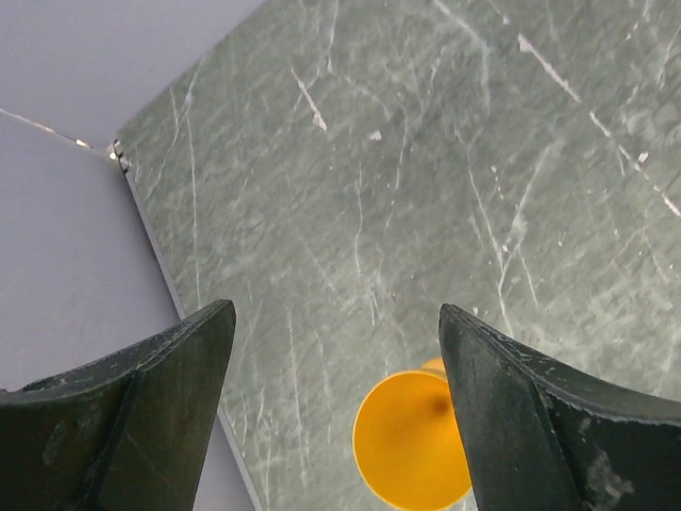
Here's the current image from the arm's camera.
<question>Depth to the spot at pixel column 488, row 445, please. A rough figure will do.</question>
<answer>It's about 4 in away.</answer>
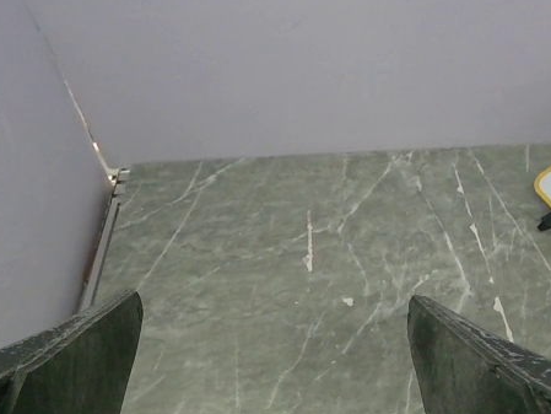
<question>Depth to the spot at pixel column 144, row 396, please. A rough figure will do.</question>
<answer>It's about 20 in away.</answer>
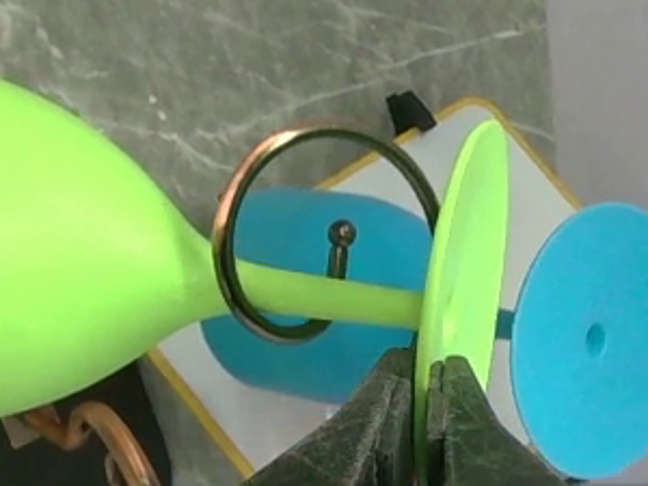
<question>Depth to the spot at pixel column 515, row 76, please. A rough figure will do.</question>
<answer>It's about 26 in away.</answer>
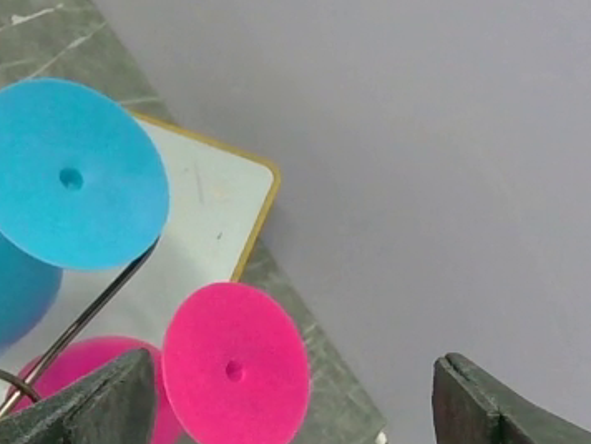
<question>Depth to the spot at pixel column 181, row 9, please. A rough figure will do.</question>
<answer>It's about 26 in away.</answer>
